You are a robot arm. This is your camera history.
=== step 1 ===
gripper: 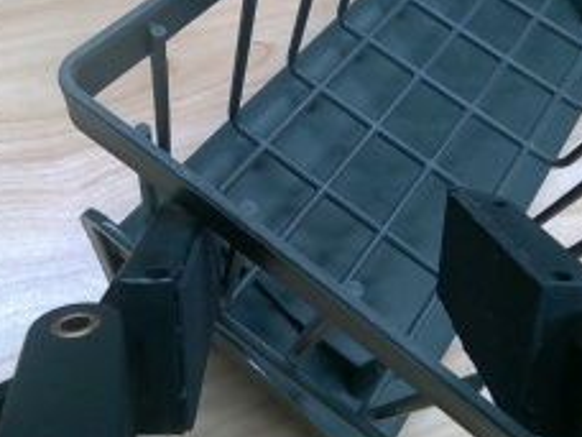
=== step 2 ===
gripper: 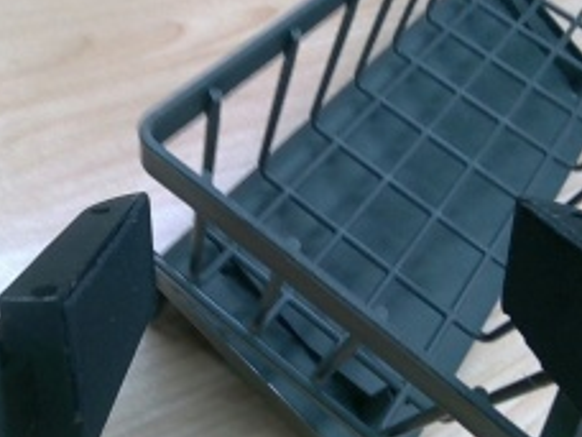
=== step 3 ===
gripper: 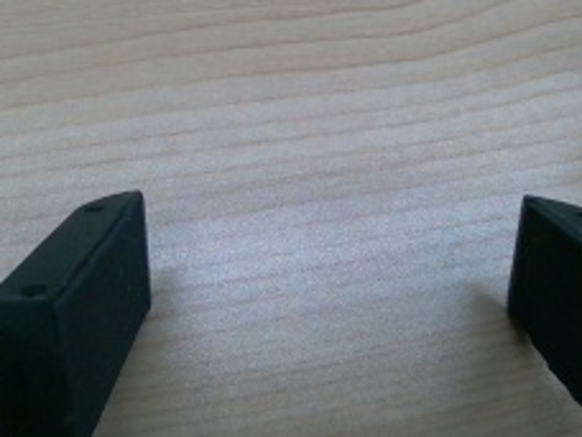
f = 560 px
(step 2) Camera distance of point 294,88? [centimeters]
approx. 24.9 centimeters
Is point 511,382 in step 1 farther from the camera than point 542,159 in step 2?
no
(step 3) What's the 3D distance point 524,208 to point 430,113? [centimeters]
approx. 4.7 centimeters
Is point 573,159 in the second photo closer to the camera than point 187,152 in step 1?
no
